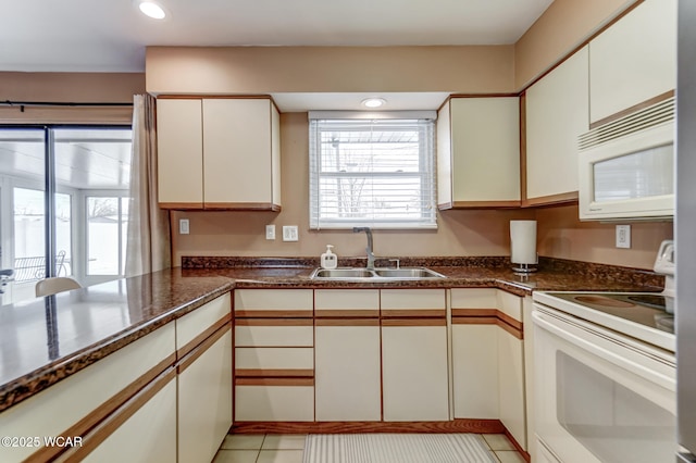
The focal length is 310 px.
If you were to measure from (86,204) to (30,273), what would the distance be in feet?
2.28

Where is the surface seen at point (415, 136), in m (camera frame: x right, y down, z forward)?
(0.52, -0.73, 2.40)

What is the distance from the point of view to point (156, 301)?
1220 millimetres

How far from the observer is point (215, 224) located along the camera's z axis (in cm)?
238

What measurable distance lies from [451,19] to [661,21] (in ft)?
3.14

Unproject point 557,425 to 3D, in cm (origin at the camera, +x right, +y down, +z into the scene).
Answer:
(85, 79, 126)

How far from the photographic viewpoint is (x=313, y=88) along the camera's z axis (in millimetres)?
2033

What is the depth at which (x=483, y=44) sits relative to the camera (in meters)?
2.03

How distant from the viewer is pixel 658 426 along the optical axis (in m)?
0.87

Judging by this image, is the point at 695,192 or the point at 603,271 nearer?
the point at 695,192

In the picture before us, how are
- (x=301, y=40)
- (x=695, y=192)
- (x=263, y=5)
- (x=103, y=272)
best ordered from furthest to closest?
(x=103, y=272)
(x=301, y=40)
(x=263, y=5)
(x=695, y=192)

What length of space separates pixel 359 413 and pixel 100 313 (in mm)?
1380

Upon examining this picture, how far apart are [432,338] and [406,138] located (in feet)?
4.83

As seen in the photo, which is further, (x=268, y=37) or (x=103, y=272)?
(x=103, y=272)

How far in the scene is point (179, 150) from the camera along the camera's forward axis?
2.05 m

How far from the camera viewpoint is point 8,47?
6.70 ft

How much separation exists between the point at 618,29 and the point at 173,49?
2.40 metres

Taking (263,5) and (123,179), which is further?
(123,179)

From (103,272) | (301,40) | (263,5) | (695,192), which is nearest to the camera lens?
(695,192)

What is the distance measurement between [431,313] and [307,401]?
2.83ft

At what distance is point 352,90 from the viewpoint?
203cm

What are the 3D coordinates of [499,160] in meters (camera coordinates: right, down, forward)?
(1.01, -0.47, 2.06)

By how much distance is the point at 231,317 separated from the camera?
1747mm
